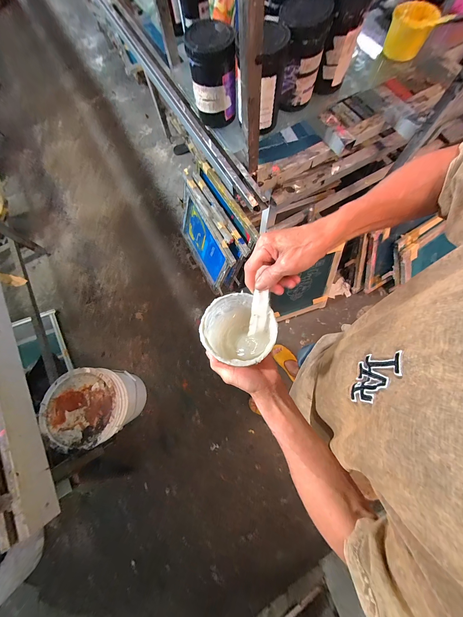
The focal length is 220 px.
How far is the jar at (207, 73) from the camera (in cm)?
52.8
